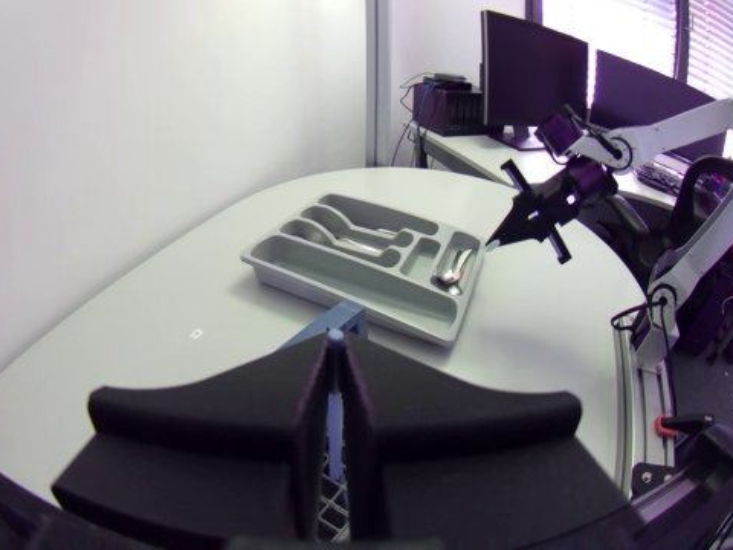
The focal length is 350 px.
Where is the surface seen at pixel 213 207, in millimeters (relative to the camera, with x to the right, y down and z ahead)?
(-376, -164, 780)

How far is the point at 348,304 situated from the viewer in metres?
0.24

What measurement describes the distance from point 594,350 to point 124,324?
2.504ft

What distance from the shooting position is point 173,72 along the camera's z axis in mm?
539

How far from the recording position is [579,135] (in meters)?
0.36

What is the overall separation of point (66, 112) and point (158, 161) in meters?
0.24

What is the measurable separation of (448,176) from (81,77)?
958 mm

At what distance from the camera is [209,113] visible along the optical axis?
0.67 meters

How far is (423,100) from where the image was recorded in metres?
1.34

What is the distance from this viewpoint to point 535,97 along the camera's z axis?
1161mm

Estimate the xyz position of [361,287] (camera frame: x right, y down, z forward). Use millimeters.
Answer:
(-9, 21, 566)

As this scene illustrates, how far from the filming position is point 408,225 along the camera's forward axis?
0.69 metres

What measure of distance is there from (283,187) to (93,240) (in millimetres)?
520

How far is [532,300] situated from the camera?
552 mm

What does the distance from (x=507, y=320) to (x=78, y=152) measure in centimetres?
78.2

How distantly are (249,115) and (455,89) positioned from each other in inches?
35.67

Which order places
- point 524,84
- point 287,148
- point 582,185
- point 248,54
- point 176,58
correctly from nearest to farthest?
point 582,185
point 176,58
point 248,54
point 287,148
point 524,84

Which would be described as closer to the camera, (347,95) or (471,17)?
(347,95)

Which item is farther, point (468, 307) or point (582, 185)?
point (468, 307)

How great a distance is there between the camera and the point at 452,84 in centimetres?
126.0

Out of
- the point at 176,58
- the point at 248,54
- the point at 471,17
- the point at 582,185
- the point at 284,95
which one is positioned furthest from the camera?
the point at 471,17

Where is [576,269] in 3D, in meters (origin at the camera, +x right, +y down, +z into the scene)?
(0.435, -0.003, 0.623)

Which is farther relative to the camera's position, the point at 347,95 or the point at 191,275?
the point at 347,95
